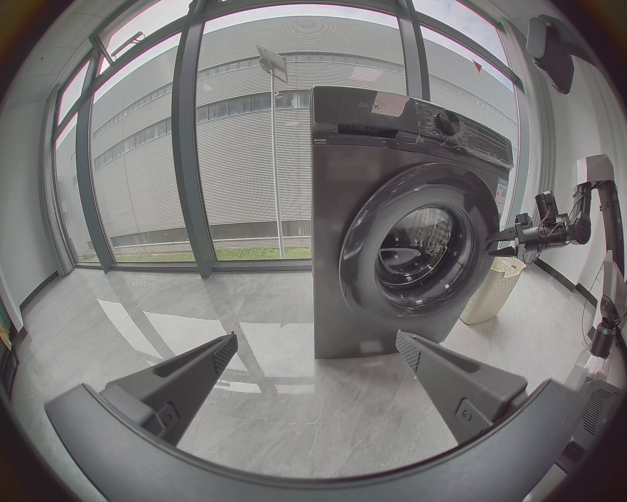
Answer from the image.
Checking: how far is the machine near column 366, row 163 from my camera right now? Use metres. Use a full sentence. The machine near column 366, row 163 is at a depth of 0.306 m.
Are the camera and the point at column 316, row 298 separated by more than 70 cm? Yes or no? no
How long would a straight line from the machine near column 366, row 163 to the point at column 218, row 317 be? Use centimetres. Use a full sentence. The distance of the machine near column 366, row 163 from the point at column 218, row 317 is about 94.1 cm.
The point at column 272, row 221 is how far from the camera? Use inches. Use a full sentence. The point at column 272, row 221 appears at a camera distance of 44.7 in.
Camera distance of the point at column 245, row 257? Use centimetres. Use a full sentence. The point at column 245, row 257 is at a depth of 124.6 cm.
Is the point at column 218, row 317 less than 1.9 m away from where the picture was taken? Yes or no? yes
